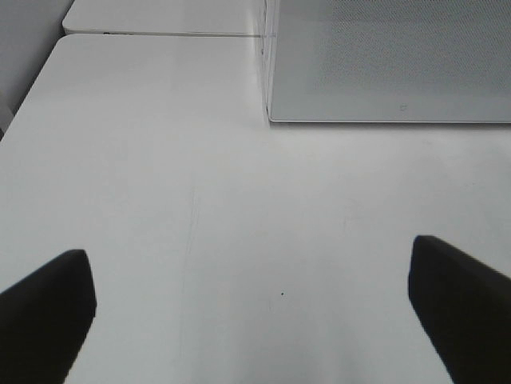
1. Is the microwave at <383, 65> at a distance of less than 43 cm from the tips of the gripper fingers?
Yes
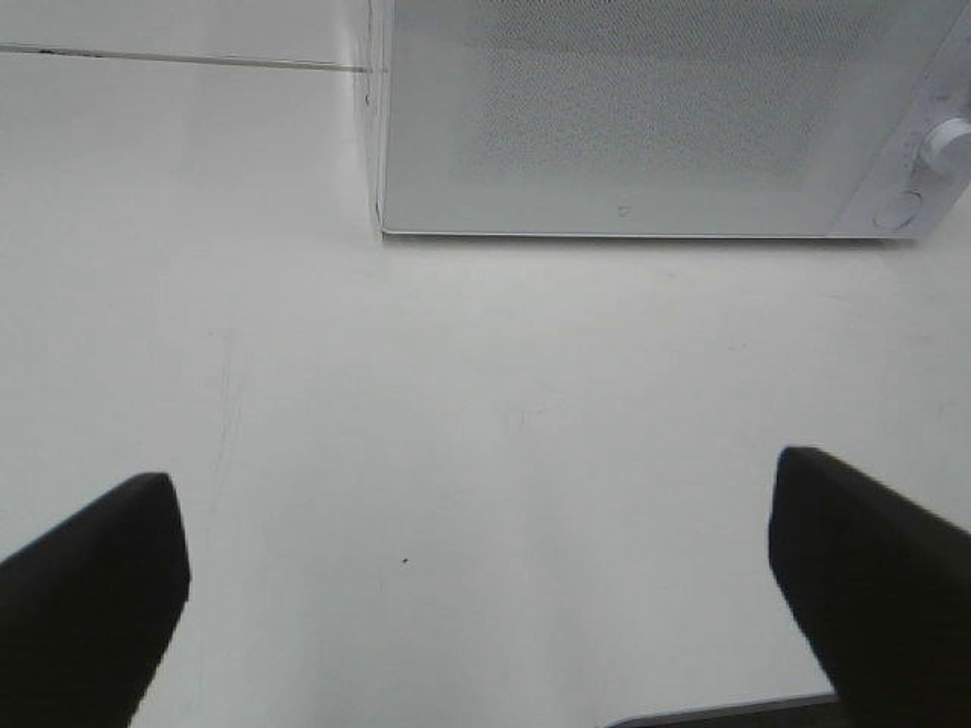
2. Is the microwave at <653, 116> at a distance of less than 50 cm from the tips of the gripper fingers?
Yes
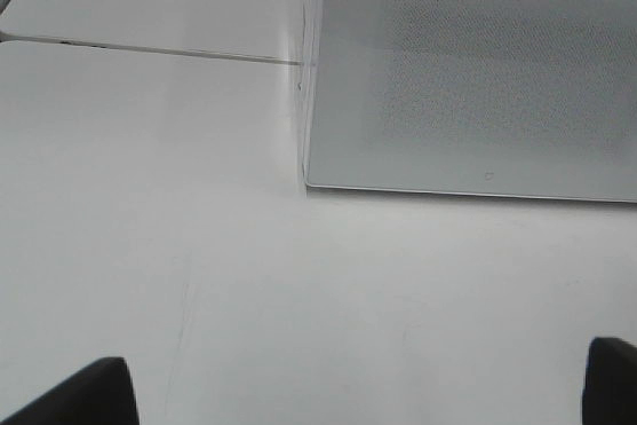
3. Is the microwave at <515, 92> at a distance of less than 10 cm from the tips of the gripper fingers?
No
